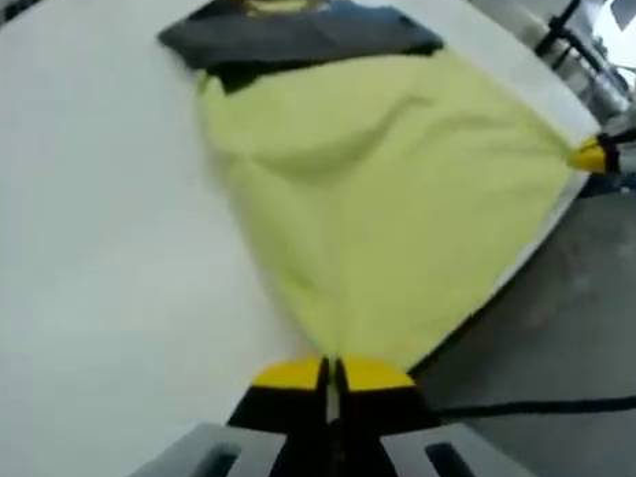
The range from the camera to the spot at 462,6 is 546mm.
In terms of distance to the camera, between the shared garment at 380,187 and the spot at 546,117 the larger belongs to the spot at 546,117.
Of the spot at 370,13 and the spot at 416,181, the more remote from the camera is the spot at 370,13.
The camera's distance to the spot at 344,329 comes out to 135mm.
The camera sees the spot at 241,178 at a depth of 160mm.
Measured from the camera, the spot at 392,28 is 299mm away.
